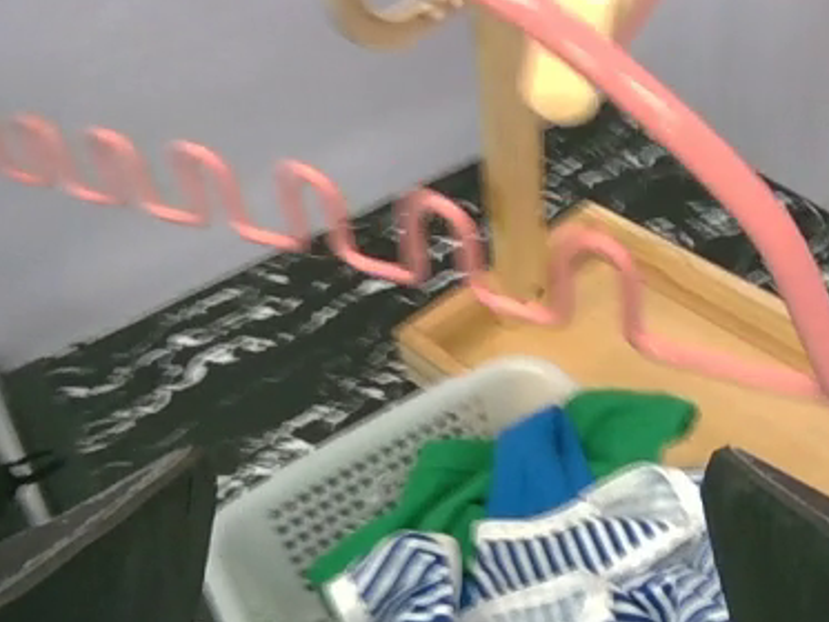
Compared with the jaws, the plain blue garment at (538, 463) is off to the right.
Only counting the approach direction, the green garment at (623, 425) is forward of the fingertip plane by 0.230 m.
The straight-line distance between the gripper tips and the white basket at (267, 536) is 0.429 m.
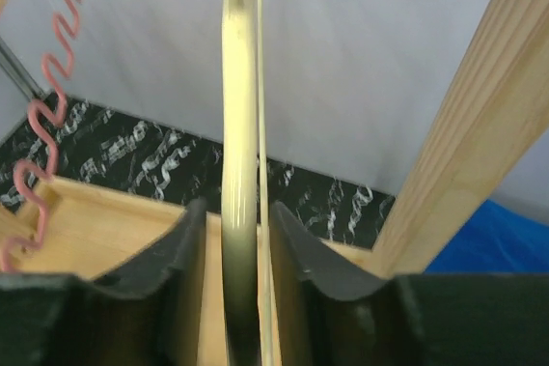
Compared with the jaws, the plain blue garment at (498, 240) is off to the right.
Only counting the approach direction, the plain blue garment is forward of the fingertip plane by 0.132 m.
